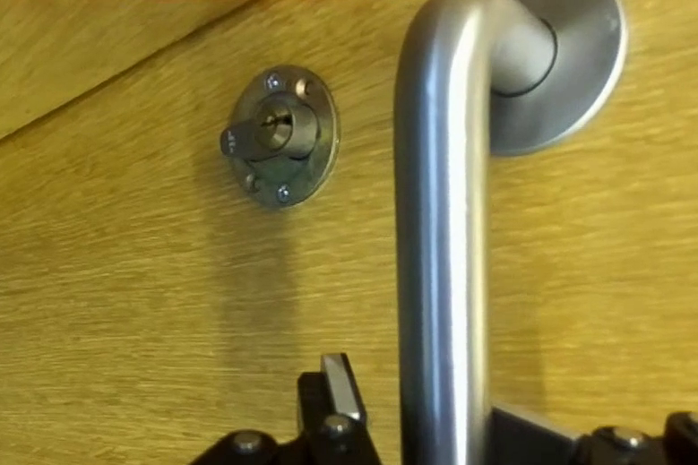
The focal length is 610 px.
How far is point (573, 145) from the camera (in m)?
0.159
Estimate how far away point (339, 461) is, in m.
0.110
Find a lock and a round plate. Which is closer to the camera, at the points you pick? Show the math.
Lock: at (282, 132), depth ≈ 19.7 cm
Round plate: at (538, 116), depth ≈ 16.1 cm
Compare the depths: 16.1 < 19.7
Closer: round plate
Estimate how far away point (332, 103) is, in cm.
20.3
